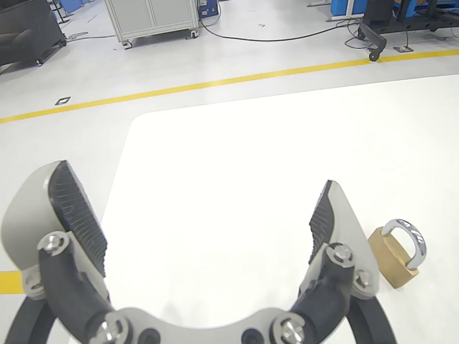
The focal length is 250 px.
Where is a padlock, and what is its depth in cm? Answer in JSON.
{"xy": [397, 266], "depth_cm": 19.6}
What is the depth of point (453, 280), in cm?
20.1
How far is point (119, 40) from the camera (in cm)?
287.9
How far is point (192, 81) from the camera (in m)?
2.090
